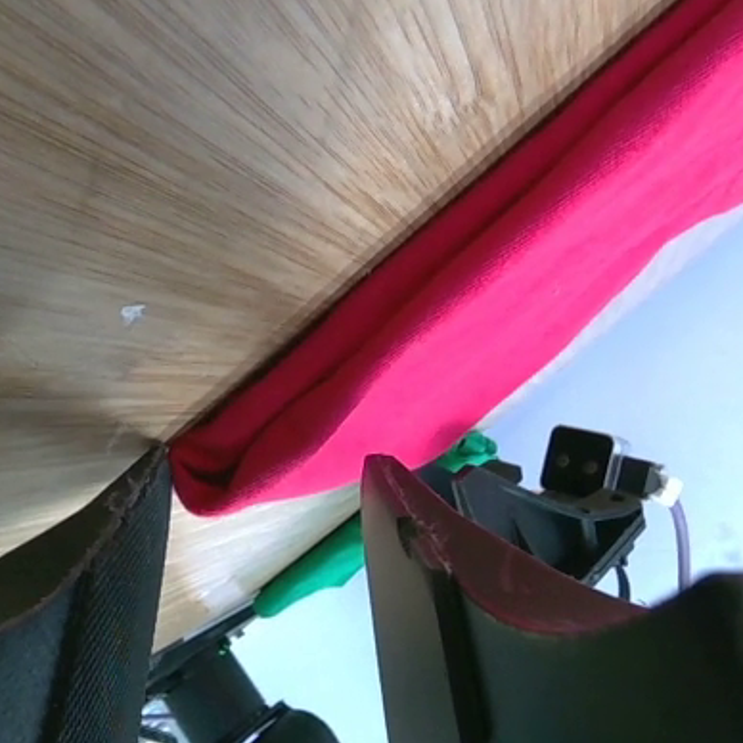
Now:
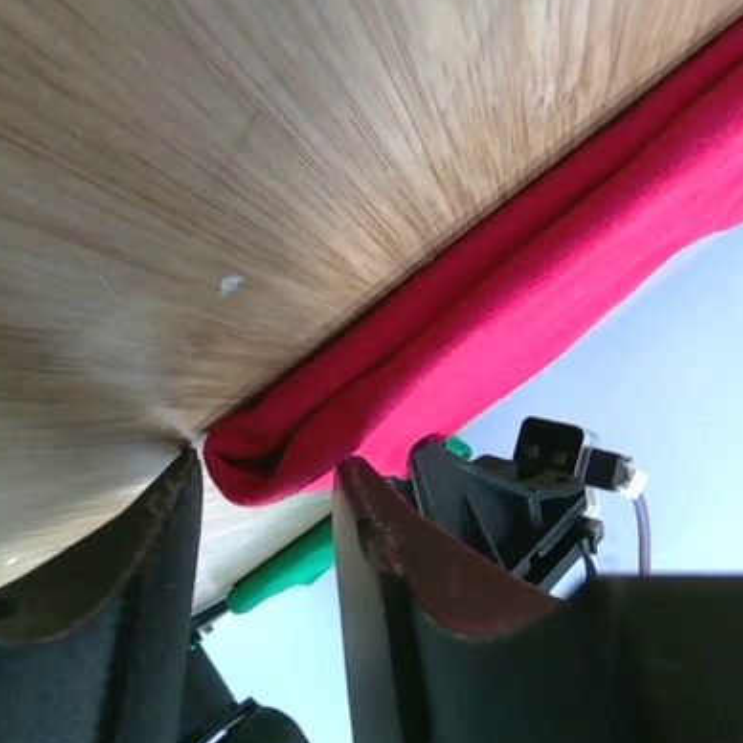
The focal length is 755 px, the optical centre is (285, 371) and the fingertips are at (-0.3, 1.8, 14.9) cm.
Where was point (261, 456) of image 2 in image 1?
[220, 469]
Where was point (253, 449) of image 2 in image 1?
[211, 463]
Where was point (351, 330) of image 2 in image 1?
[300, 342]
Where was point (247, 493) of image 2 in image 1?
[205, 504]
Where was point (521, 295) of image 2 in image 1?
[479, 285]
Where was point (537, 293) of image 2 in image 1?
[496, 282]
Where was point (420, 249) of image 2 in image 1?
[351, 263]
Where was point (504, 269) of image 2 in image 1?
[452, 266]
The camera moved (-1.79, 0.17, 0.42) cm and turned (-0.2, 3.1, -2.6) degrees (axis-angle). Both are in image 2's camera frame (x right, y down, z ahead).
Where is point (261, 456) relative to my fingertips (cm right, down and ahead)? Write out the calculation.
Same point in image 1: (220, 469)
Lens distortion: small
Corrected for the turn = (220, 469) rotated by (0.2, -3.1, 2.6) degrees = (174, 463)
Shift in x = 174 - 261 = -87 px
Pixels from centre = 174 - 285 = -111 px
Depth = (focal length · move right - pixels from centre · move ahead) / shift = (755 · (-1.79) - (-111) · 0.42) / (-87) = (-1351.45 - (-46.62)) / (-87) = -1304.83 / (-87) = 15.0 cm
Right of the camera = (x - centre x) · depth / focal length = (261 - 285) · 15.0 / 755 = -0.5 cm
Down from the camera = (y - centre y) · depth / focal length = (456 - 371) · 15.0 / 755 = 1.7 cm
Offset = (right, down, depth) - fingertips = (-0.5, 1.7, 15.0) - (-0.3, 1.8, 14.9) = (-0.2, -0.1, 0.1) cm
If I closed now, would that point be between the fingertips? yes
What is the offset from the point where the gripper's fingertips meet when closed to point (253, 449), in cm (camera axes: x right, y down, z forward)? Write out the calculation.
Same point in image 1: (211, 463)
Lens distortion: small
Corrected for the turn = (211, 463) rotated by (0.2, -3.1, 2.6) degrees = (165, 457)
Shift in x = 165 - 253 = -88 px
Pixels from centre = 165 - 285 = -120 px
Depth = (focal length · move right - pixels from centre · move ahead) / shift = (755 · (-1.79) - (-120) · 0.42) / (-88) = (-1351.45 - (-50.4)) / (-88) = -1301.05 / (-88) = 14.8 cm
Right of the camera = (x - centre x) · depth / focal length = (253 - 285) · 14.8 / 755 = -0.6 cm
Down from the camera = (y - centre y) · depth / focal length = (449 - 371) · 14.8 / 755 = 1.5 cm
Offset = (right, down, depth) - fingertips = (-0.6, 1.5, 14.8) - (-0.3, 1.8, 14.9) = (-0.3, -0.3, -0.1) cm
If I closed now, would that point be between the fingertips? yes
